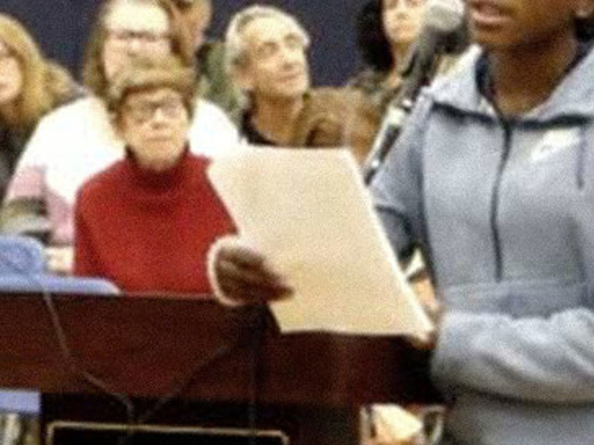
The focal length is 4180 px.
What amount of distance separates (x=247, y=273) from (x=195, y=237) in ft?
14.0

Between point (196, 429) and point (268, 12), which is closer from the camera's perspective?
point (196, 429)

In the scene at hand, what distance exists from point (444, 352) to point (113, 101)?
177 inches

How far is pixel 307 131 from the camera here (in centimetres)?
1136

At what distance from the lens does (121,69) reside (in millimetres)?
11567

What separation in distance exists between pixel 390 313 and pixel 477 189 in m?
0.30

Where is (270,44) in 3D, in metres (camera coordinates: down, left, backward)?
(-0.52, 0.08, -12.19)

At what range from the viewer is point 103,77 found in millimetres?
11973

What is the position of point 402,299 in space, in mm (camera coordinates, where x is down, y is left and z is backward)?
(101, -138, -5489)

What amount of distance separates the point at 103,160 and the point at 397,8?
3123mm

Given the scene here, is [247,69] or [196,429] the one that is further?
[247,69]

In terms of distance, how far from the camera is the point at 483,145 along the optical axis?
5.78m

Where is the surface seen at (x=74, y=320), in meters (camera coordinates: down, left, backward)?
(0.13, 0.30, -5.72)

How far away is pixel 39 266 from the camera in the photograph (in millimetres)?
9849

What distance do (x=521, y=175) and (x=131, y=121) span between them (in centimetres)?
424

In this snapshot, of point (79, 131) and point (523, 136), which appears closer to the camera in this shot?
point (523, 136)

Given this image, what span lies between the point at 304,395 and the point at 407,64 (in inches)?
32.8

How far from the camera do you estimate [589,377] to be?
5.63m

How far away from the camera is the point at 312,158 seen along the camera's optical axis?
17.9 feet

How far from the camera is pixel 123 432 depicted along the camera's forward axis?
5825mm

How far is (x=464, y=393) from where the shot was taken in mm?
5700
